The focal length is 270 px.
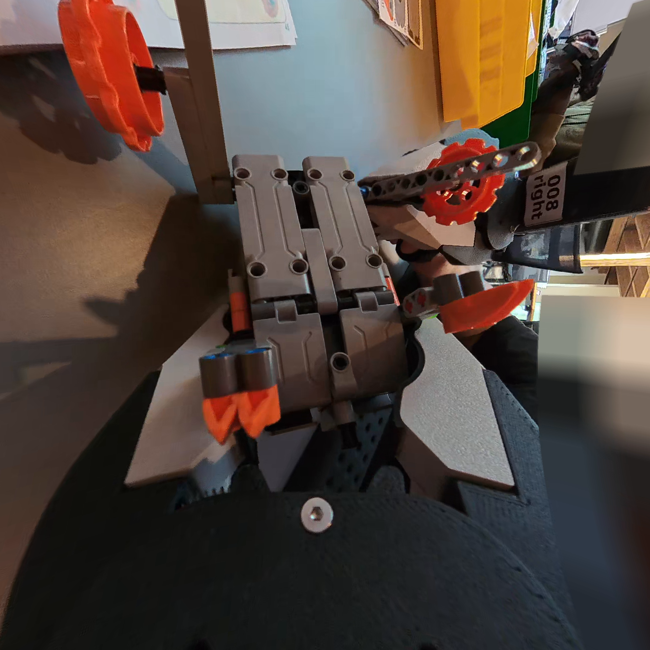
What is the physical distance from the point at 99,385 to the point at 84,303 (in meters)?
0.034

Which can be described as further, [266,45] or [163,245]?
[266,45]

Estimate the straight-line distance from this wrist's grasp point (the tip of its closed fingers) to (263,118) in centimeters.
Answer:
11.4

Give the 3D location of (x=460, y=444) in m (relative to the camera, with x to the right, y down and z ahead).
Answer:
(0.033, 0.029, 0.066)

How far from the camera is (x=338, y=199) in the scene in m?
0.120

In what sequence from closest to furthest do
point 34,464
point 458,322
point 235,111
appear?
1. point 458,322
2. point 34,464
3. point 235,111

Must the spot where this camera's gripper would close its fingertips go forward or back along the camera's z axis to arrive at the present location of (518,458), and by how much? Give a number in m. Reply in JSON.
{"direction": "back", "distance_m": 0.090}

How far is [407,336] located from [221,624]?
0.095 m

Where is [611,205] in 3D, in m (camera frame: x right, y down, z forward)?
(0.178, -0.075, 0.170)

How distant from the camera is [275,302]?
10.0 cm

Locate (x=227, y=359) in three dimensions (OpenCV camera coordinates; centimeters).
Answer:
(-2.3, 0.8, 6.3)

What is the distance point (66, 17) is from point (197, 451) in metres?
0.119

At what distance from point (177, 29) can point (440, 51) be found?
42.3 cm

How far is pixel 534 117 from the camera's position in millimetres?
794

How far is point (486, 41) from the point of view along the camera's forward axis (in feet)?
1.134

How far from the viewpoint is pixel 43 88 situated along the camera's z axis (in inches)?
3.56

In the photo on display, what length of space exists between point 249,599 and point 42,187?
5.23 inches

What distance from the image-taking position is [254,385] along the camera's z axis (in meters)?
0.062

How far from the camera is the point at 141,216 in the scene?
0.383 feet

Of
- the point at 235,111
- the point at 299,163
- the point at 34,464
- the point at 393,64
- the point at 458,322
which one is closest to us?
the point at 458,322

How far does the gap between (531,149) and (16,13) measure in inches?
6.67

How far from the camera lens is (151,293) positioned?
0.405 ft

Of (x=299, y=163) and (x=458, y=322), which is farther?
(x=299, y=163)

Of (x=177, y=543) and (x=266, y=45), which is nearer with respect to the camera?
(x=177, y=543)

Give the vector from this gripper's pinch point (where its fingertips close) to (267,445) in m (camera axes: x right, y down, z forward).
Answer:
(-0.040, 0.099, 0.041)

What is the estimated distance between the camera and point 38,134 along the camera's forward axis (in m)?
0.090

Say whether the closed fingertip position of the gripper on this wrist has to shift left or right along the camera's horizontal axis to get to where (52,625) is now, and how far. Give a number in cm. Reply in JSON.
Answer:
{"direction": "left", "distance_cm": 4.1}
